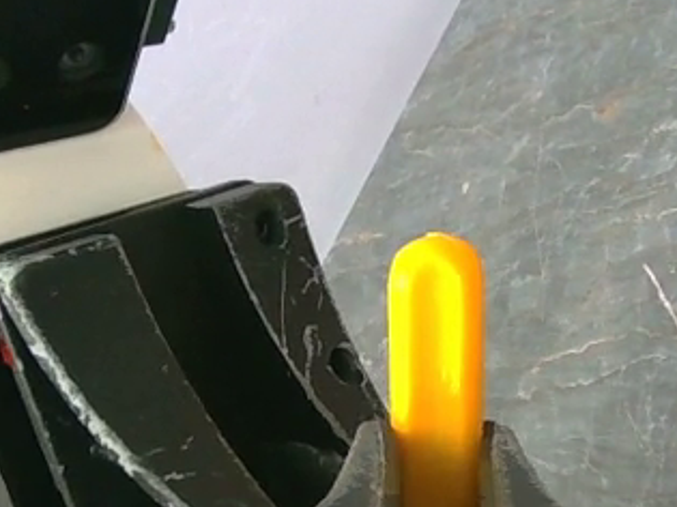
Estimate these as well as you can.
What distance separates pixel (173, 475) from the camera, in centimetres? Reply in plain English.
The camera sees pixel (173, 475) at a depth of 14.6 cm.
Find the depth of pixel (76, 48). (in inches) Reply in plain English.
In camera coordinates, pixel (76, 48) has a depth of 6.4 in.
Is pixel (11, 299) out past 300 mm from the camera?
no
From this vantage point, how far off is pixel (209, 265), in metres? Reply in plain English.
From where the picture was taken, pixel (209, 265) is about 0.178 m away.
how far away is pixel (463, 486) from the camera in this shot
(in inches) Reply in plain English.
The range from the camera to pixel (463, 486) is 5.3 in.
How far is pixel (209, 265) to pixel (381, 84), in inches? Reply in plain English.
Taking depth into account, pixel (209, 265) and pixel (381, 84) are 26.9 in apart.
